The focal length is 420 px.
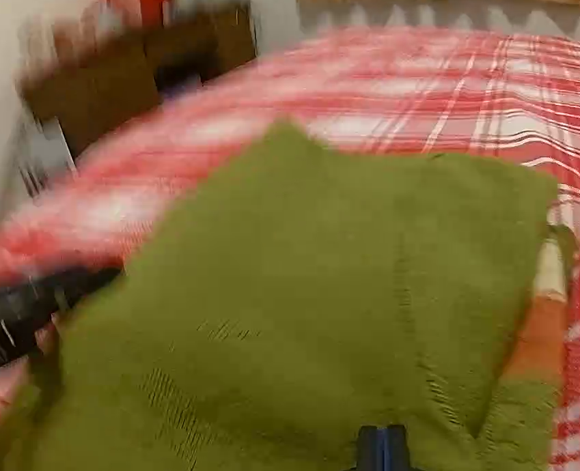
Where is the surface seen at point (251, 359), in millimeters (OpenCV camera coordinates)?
(-13, 38, 128)

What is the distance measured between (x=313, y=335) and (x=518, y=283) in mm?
72

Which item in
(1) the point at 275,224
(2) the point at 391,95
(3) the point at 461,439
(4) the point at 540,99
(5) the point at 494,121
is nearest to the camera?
(3) the point at 461,439

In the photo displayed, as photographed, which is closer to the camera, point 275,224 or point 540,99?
point 275,224

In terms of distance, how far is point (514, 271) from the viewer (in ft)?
0.428

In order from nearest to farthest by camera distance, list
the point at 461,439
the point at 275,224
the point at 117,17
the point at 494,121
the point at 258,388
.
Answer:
the point at 461,439 → the point at 258,388 → the point at 275,224 → the point at 494,121 → the point at 117,17

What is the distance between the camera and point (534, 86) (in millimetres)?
452

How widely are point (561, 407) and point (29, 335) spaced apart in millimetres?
204

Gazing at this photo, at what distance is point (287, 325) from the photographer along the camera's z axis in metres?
0.136

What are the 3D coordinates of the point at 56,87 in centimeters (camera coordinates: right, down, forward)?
(-101.0, -67.8, 151.6)

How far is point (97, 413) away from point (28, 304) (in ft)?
0.164

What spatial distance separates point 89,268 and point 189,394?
0.263 ft

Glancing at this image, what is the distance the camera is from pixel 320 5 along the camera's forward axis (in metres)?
2.007

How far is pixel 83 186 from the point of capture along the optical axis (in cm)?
43.6

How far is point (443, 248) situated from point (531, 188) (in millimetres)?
60

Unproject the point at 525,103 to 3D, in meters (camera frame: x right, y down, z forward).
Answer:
(0.241, -0.157, 0.389)

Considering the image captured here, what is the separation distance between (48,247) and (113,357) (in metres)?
0.246

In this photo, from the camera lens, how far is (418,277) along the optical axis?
135 mm

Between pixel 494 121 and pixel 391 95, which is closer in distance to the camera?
pixel 494 121

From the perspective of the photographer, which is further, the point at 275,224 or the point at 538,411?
the point at 275,224

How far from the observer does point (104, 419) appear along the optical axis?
0.414 ft

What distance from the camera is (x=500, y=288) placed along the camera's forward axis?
0.411ft

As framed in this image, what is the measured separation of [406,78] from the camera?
53.9 centimetres
